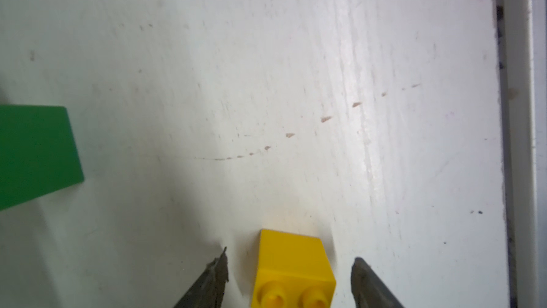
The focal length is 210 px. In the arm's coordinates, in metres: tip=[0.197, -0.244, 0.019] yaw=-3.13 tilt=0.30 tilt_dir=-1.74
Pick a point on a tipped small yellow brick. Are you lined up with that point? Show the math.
Tipped small yellow brick: at (293, 273)
Spot straight below the gripper: (290, 269)
Gap right in the picture ≈ 0.001 m
Gap up in the picture ≈ 0.011 m
Picture right, in the arm's axes = (cos(yaw), sin(yaw)) = (cos(-3.13), sin(-3.13)) = (-1.000, -0.012)
Picture up, in the arm's axes = (-sin(yaw), cos(yaw)) = (0.012, -1.000)
Move = gap right · picture right + gap up · picture up = 0.001 · (-1.000, -0.012) + 0.011 · (0.012, -1.000) = (-0.001, -0.011) m
Target = tip + move = (0.197, -0.244) + (-0.001, -0.011) = (0.196, -0.255) m
Distance to move = √((-0.001)² + (-0.011)²) = 0.011 m
Lined up (within 0.02 m)? 0.011 < 0.02, so yes
